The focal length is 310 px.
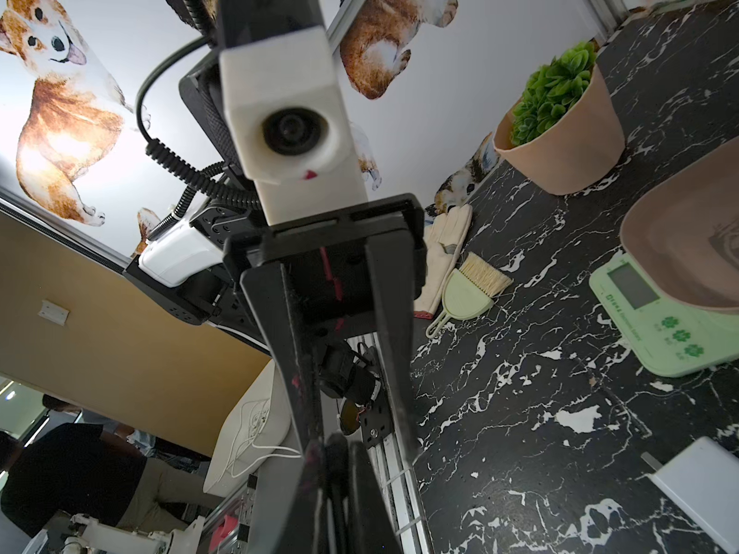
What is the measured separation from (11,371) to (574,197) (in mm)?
1658

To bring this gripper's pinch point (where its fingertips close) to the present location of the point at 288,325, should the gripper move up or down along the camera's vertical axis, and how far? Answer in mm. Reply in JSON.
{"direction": "up", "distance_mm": 35}

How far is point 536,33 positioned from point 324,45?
0.785m

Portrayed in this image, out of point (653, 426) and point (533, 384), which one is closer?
point (653, 426)

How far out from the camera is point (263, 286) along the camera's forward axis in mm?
120

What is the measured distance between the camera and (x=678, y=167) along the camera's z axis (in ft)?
1.311

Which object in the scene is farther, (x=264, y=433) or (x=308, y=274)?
(x=264, y=433)

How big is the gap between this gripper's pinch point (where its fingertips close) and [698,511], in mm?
292

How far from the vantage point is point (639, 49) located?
0.549 meters

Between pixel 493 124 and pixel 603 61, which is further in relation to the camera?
pixel 493 124

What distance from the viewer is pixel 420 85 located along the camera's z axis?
66.6 cm

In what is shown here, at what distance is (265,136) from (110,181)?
82.3 cm

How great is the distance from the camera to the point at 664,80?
48.0cm

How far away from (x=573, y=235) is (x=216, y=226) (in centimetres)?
46.2

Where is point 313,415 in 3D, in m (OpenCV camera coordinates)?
(-0.023, 0.053, 0.124)

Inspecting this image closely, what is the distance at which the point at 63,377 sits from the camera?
3.316ft

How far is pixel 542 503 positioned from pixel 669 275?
9.19 inches

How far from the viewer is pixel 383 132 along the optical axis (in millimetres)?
694

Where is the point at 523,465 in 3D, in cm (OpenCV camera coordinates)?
(16.8, 19.4, 35.6)

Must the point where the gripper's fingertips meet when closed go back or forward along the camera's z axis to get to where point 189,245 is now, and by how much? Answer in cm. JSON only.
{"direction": "forward", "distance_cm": 17.7}

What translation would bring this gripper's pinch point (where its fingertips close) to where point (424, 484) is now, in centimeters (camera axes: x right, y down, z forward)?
(8.2, 21.8, 34.1)

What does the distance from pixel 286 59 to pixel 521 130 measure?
1.627 ft

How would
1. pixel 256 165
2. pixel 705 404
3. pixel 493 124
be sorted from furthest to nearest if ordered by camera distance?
pixel 493 124
pixel 705 404
pixel 256 165

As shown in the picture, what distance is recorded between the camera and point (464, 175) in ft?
2.513

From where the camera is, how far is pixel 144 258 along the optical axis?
0.322m

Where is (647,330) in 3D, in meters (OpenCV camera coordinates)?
(0.261, 0.048, 0.318)

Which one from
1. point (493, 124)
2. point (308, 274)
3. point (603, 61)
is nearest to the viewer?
point (308, 274)
